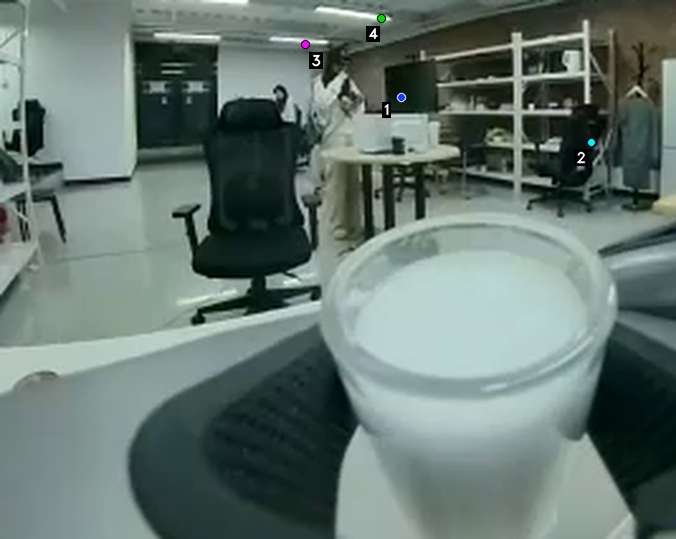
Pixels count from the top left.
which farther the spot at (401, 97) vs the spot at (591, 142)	spot at (401, 97)
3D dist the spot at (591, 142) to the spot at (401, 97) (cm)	185
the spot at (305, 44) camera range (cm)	412
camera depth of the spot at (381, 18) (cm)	362
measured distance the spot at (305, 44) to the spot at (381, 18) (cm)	100
